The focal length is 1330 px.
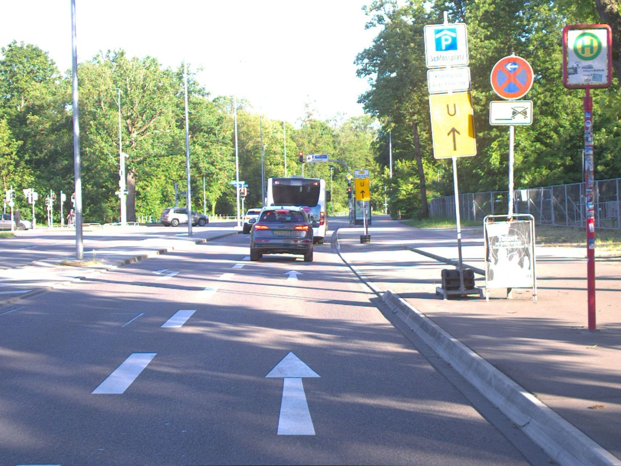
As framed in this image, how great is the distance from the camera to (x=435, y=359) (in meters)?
13.0

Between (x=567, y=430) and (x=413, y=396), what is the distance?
246cm

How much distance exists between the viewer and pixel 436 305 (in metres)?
18.1

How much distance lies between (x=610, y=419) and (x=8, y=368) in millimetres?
5883

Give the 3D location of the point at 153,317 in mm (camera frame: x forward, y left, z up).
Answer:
(17378, 2060, -1105)

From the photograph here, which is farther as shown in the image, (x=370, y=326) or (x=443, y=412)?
(x=370, y=326)

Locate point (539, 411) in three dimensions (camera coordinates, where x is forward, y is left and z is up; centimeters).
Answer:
(889, -152, -118)

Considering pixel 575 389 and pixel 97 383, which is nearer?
pixel 575 389

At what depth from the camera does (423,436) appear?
862 cm

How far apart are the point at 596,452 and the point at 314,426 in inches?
86.8

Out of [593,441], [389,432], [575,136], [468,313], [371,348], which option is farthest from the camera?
[575,136]

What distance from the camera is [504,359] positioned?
1140 cm

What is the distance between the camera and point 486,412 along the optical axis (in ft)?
31.6

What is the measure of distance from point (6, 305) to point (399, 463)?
41.6ft

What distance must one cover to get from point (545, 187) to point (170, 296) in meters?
59.3

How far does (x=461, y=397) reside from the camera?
10.4 metres

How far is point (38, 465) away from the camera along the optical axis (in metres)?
7.60

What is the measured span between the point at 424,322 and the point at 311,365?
4209 mm

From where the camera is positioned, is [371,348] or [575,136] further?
[575,136]

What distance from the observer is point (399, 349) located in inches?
543

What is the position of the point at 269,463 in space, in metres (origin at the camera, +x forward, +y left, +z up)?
(7.62, 0.23, -1.31)

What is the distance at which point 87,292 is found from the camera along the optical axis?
22759mm

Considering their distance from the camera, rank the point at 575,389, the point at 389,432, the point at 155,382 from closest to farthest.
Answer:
the point at 389,432
the point at 575,389
the point at 155,382
